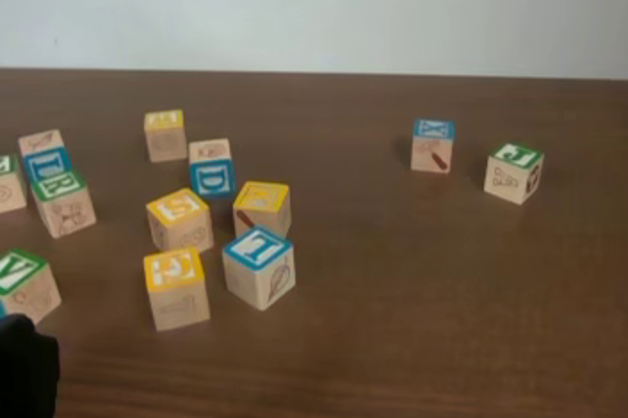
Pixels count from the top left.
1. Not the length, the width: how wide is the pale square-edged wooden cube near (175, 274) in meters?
~0.030 metres.
